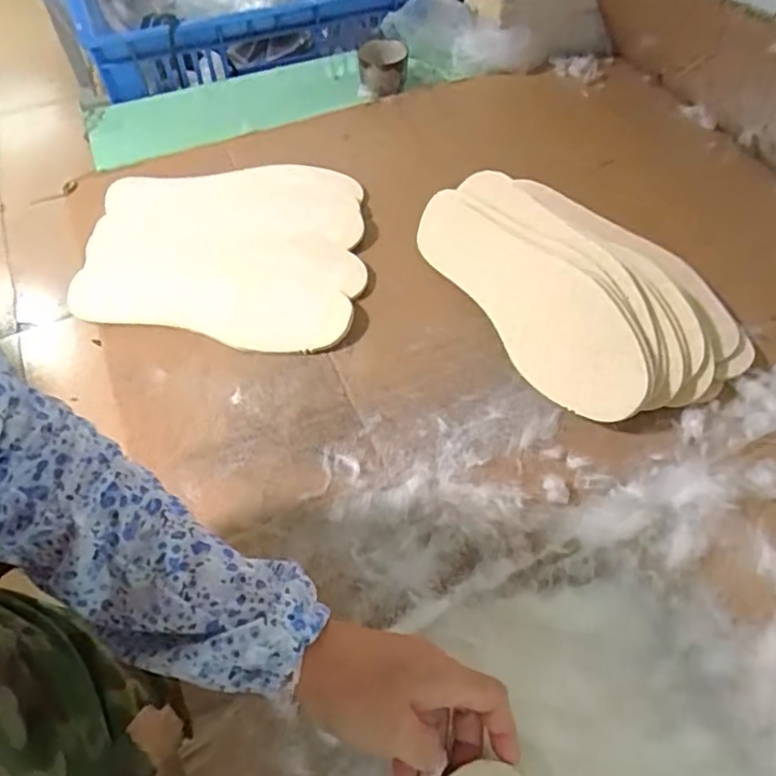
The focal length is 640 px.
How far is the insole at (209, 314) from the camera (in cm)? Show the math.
Opposite edges: (67, 296), (352, 321)
True span: about 27.4 cm
Span in pixels = sqrt((352 - 67)^2 + (321 - 296)^2) = 286 px
Distance = focal length * true span / span in pixels = 640 * 27.4 / 286 = 61.3 cm
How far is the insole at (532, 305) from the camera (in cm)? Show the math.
Opposite edges: (443, 190), (630, 416)
True span: about 26.1 cm
Span in pixels = sqrt((630 - 443)^2 + (416 - 190)^2) = 293 px
Distance = focal length * true span / span in pixels = 640 * 26.1 / 293 = 57.0 cm
